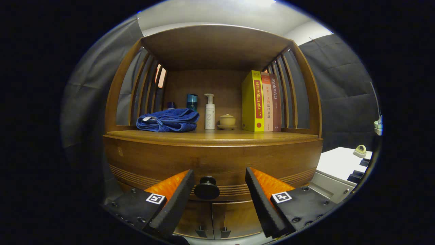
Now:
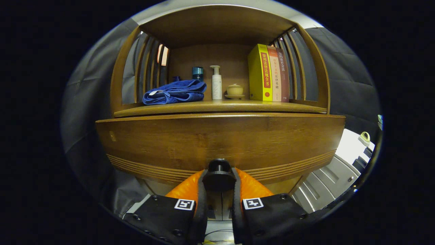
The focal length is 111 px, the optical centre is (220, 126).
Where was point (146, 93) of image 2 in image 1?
[140, 118]
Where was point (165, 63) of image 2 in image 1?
[162, 85]
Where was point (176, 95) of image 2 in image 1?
[169, 124]
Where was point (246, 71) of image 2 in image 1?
[239, 100]
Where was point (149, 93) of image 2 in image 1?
[143, 118]
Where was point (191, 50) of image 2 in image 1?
[188, 74]
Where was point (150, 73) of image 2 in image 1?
[146, 93]
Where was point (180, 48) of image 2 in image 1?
[177, 71]
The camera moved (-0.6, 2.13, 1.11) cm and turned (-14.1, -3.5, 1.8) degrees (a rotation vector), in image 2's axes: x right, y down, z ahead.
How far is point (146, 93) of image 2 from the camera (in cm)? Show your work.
In image 1: (140, 118)
Lens distortion: too large to triangulate
Depth ≈ 27.8 cm
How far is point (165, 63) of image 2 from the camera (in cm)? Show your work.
In image 1: (162, 85)
Lens distortion: too large to triangulate
Depth ≈ 45.8 cm
